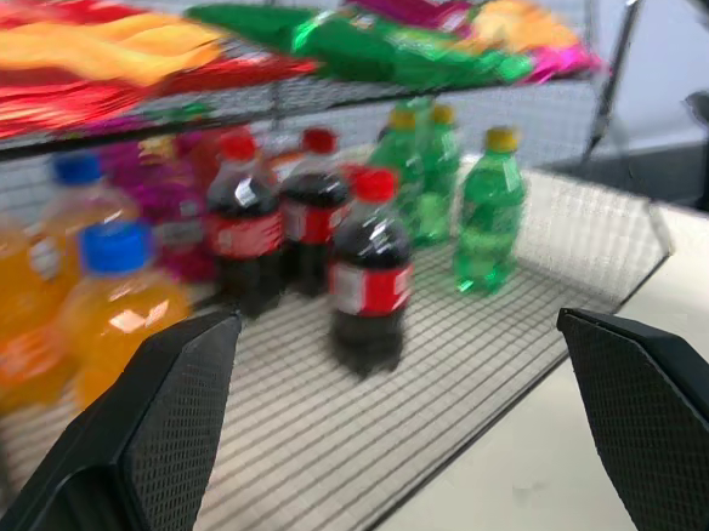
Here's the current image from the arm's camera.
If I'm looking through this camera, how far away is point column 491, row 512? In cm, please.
About 26.3 cm.
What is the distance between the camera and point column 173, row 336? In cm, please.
About 7.9 cm.
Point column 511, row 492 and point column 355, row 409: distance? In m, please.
About 0.112 m.
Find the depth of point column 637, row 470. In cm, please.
About 7.5 cm.
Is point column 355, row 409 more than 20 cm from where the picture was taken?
Yes.
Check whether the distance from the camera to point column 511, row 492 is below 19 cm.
No.
